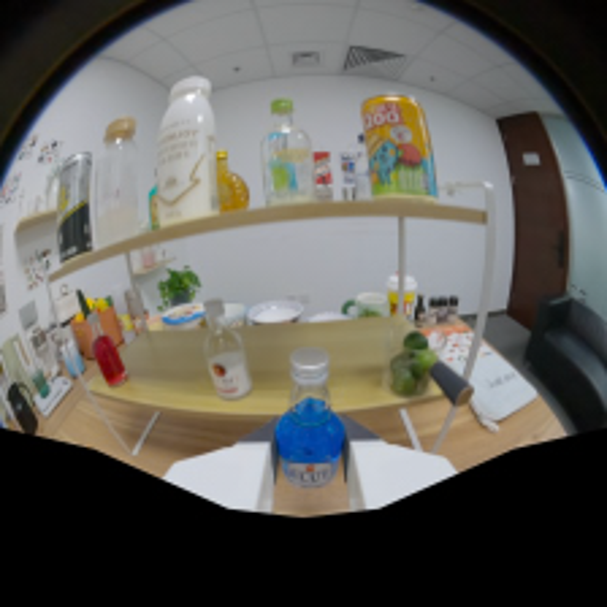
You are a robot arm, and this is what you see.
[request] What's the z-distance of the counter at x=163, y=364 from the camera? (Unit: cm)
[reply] 28.0 centimetres
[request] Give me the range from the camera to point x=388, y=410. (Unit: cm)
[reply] 19.6 centimetres
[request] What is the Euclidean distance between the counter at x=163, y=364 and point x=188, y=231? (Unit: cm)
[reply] 22.3 centimetres
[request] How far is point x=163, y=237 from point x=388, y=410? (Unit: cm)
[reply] 23.8 centimetres
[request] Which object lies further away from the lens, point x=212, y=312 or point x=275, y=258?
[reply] point x=275, y=258
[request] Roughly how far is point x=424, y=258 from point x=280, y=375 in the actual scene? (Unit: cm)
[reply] 213.5 centimetres
